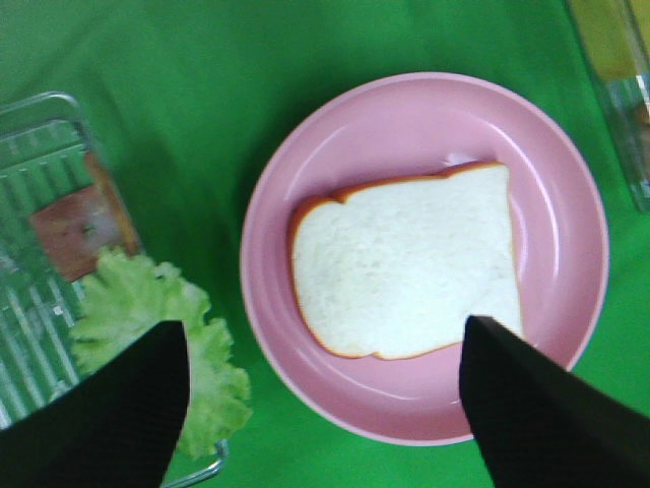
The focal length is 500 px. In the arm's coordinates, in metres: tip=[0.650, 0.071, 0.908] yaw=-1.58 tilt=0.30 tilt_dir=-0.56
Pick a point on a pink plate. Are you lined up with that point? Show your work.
Pink plate: pixel (396, 126)
Where the gripper would land: (271, 246)
Error right in the image: about 0.071 m
Error up in the image: about 0.069 m
Image right, in the arm's axes = (cos(yaw), sin(yaw)) = (cos(-1.58), sin(-1.58)) = (-0.009, -1.000)
Image up, in the arm's axes = (-sin(yaw), cos(yaw)) = (1.000, -0.009)
Move = error right * image right + error up * image up = 0.071 * (-0.009, -1.000) + 0.069 * (1.000, -0.009) = (0.068, -0.072) m
Target = tip + move = (0.650, 0.071) + (0.068, -0.072) = (0.718, -0.001) m
Distance to move = sqrt(0.068^2 + (-0.072)^2) = 0.099 m
Lined up (within 0.02 m)? 0.099 >= 0.02, so no
